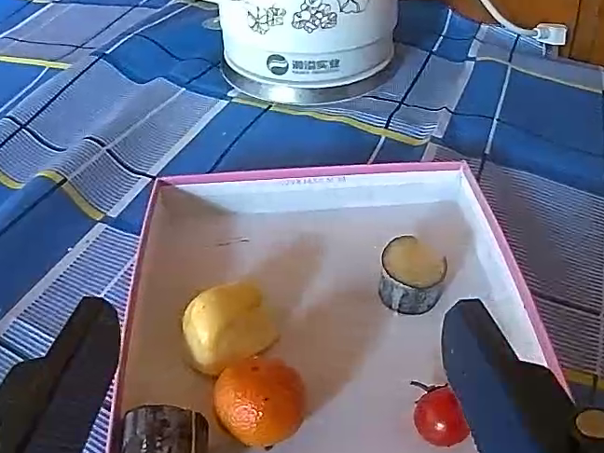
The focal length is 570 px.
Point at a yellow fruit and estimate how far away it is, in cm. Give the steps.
Pixel: (228, 324)
Endpoints: (185, 344), (267, 305)
Span in the image = √((267 - 185)² + (344 - 305)²) = 91 px
Actual span ≈ 4.2 cm
Depth = focal length · actual span / span in the image = 570 · 4.2 / 91 = 26.3 cm
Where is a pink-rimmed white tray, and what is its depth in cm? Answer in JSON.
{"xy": [501, 240], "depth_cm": 27.9}
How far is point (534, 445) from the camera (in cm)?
7.0
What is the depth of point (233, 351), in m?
0.247
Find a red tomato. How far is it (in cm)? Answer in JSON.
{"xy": [439, 415], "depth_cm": 21.0}
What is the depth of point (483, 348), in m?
0.096
